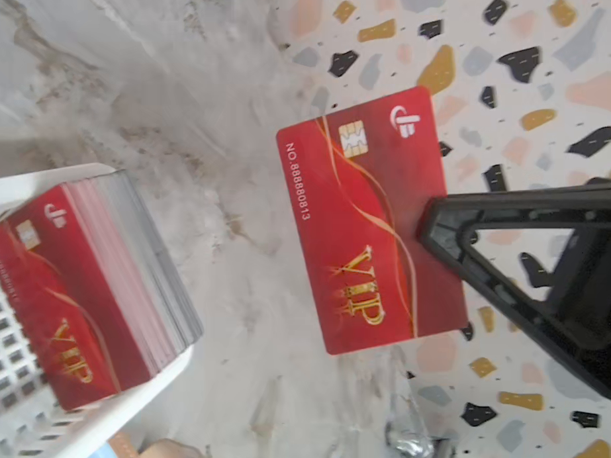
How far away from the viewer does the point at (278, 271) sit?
Maybe 40.9 centimetres.
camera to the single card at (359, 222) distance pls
It's roughly 17.4 centimetres from the lens.
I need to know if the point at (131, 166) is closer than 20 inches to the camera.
Yes
